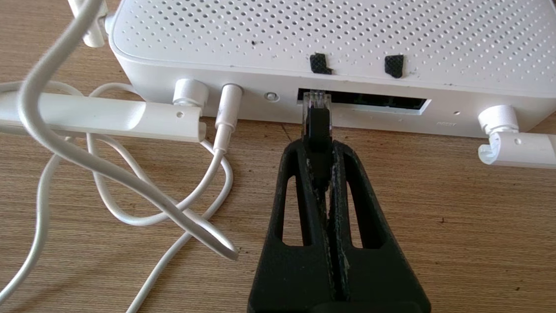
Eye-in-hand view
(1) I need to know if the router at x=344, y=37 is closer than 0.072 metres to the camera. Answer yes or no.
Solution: No.
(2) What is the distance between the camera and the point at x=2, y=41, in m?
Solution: 0.172 metres.
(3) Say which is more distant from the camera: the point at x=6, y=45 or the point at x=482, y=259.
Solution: The point at x=6, y=45.
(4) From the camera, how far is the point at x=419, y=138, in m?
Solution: 0.154 metres.
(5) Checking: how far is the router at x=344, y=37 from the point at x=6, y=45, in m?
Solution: 0.174 metres.
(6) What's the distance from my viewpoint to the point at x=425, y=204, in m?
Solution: 0.138 metres.
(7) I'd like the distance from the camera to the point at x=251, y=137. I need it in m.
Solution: 0.151 metres.
